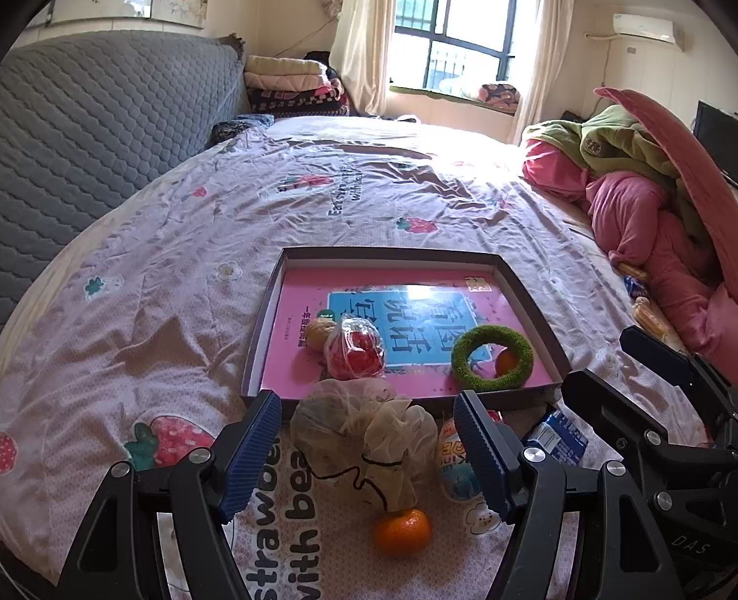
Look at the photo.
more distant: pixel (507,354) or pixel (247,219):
Pixel (247,219)
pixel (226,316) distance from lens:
0.32 metres
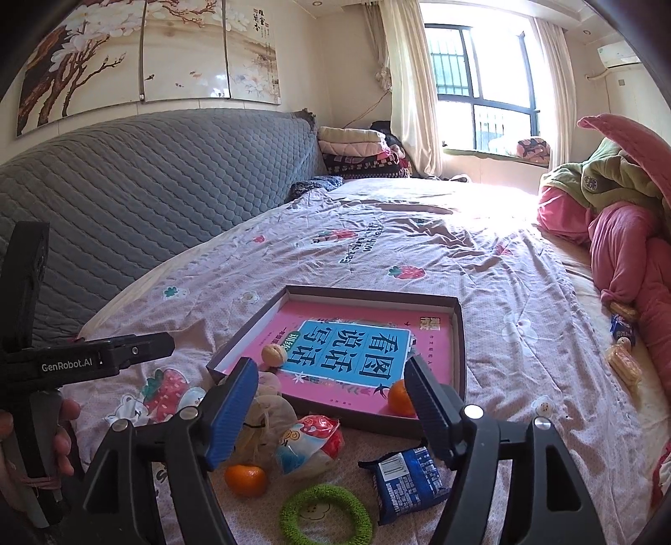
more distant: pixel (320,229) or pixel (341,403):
Pixel (320,229)
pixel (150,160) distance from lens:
0.63 metres
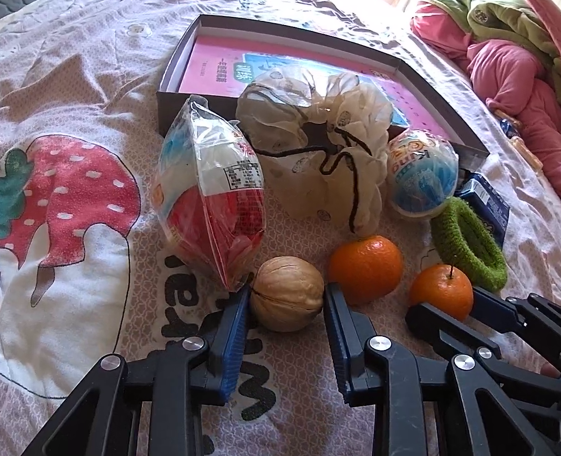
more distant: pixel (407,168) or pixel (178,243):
Pixel (407,168)
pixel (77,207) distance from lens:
0.12 metres
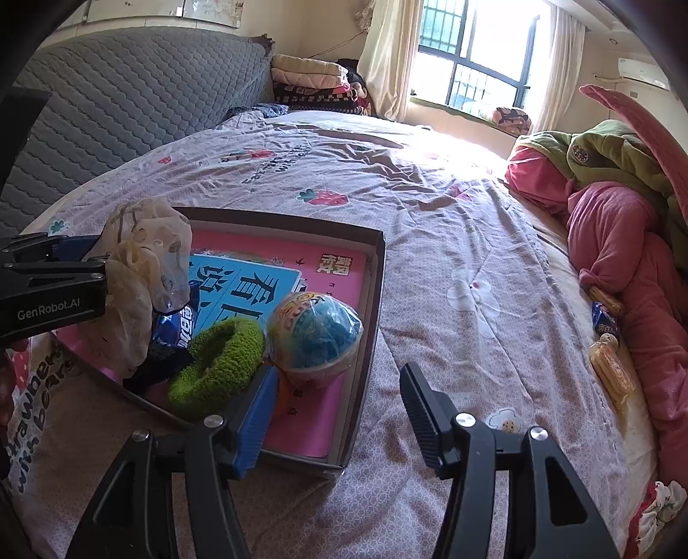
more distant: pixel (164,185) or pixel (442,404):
Pixel (164,185)
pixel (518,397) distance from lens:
0.17 metres
